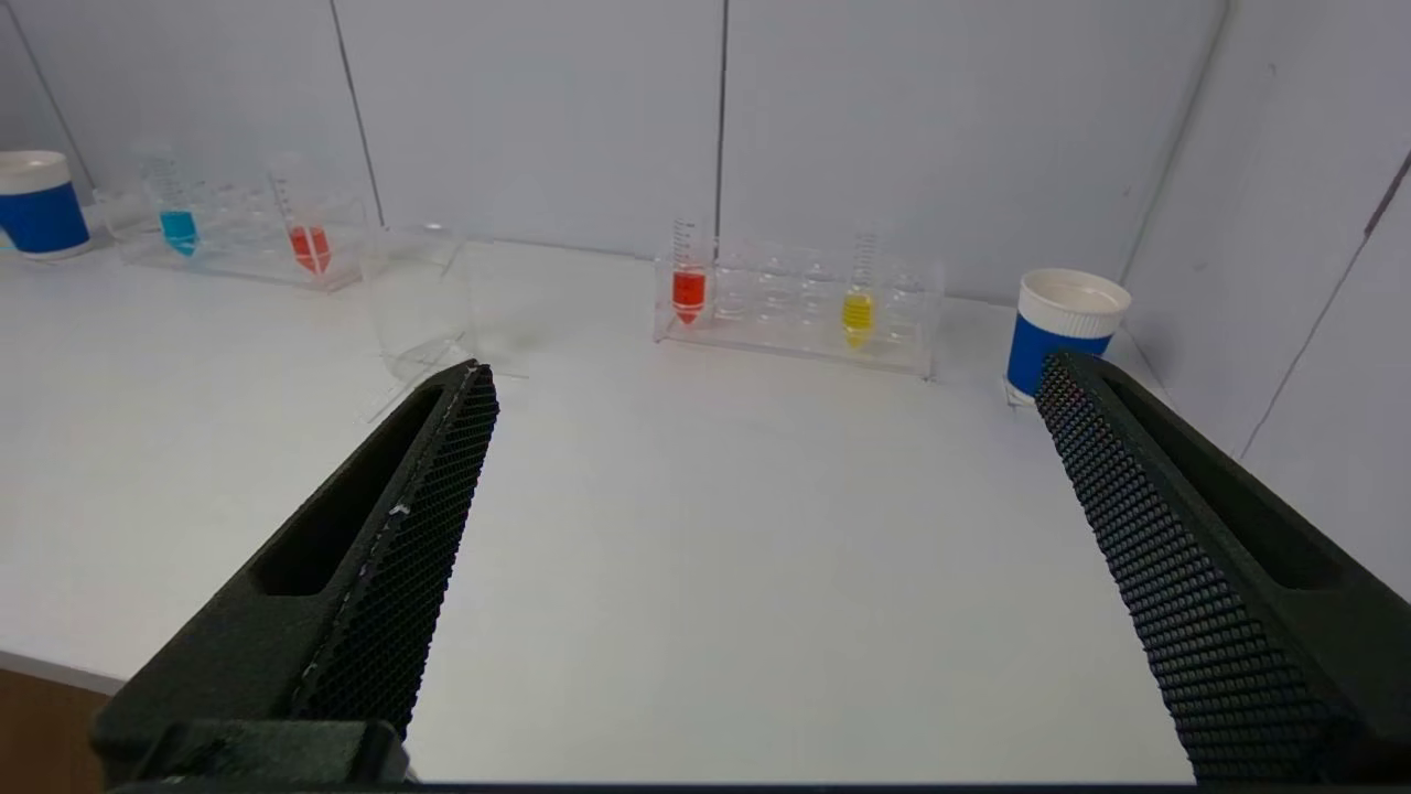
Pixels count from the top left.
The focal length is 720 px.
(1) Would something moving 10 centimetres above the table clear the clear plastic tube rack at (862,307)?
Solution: Yes.
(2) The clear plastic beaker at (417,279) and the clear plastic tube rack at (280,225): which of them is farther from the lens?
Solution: That's the clear plastic tube rack.
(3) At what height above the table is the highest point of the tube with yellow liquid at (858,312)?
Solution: Its top is 5.7 centimetres up.
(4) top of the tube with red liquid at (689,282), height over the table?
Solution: It reaches 7.9 centimetres.
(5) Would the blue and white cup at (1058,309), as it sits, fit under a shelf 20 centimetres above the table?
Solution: Yes.
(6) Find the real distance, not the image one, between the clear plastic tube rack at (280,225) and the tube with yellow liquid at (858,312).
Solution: Roughly 54.2 centimetres.
